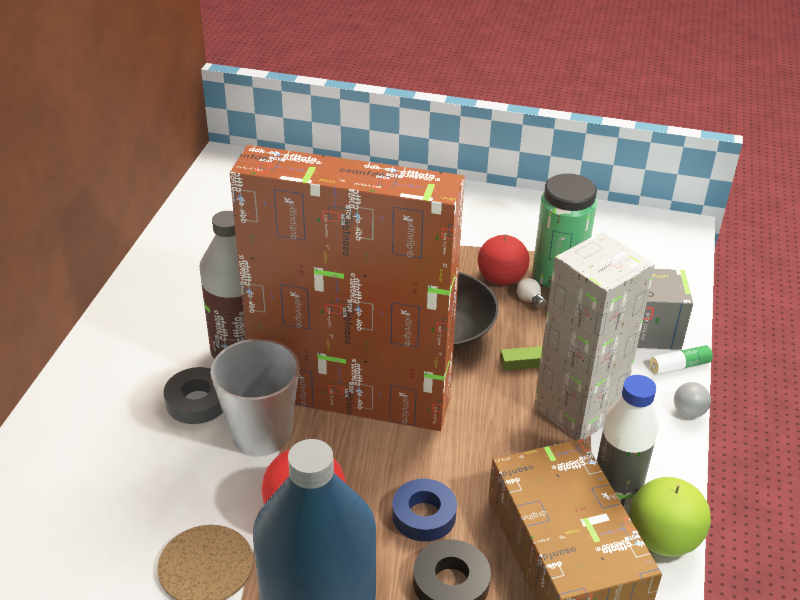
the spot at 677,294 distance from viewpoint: 1.2 meters.
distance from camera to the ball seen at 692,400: 1.2 meters.
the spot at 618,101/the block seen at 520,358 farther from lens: The spot at 618,101.
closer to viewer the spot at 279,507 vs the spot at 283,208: The spot at 279,507.
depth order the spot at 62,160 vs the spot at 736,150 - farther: The spot at 736,150.
